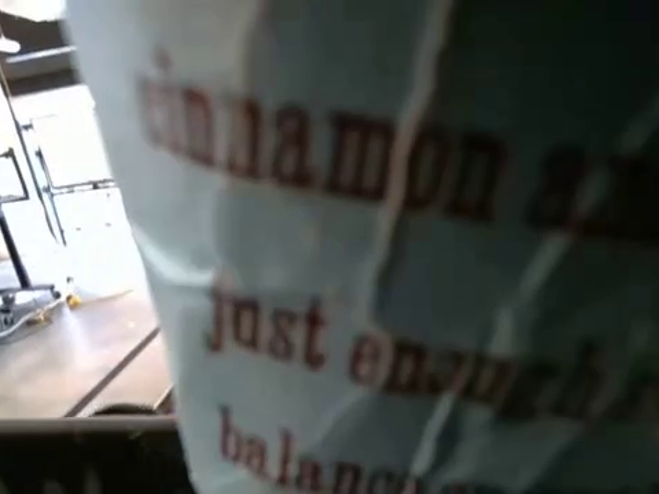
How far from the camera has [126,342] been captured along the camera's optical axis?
300.3cm

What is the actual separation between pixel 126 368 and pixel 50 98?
3.57 metres

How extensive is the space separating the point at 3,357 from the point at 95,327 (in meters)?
0.60

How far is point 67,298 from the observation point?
12.899ft

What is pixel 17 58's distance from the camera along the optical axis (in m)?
4.58

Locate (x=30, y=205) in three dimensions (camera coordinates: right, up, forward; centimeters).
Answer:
(-309.3, 43.4, 454.0)

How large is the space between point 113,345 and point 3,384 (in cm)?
64.1

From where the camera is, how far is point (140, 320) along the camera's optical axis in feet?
10.99

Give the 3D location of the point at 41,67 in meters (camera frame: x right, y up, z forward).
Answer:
(-3.025, 1.885, 4.616)

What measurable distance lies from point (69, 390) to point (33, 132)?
3569 mm

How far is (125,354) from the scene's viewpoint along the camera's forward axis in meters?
2.82

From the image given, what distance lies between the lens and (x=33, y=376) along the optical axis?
270.4cm

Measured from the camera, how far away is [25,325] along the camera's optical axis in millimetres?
3544

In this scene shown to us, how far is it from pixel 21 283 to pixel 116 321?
1.44 metres

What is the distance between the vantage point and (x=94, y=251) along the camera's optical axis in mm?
5072

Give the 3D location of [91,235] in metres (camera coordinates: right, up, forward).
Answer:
(-2.712, 0.133, 5.011)

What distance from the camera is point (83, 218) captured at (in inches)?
196.35
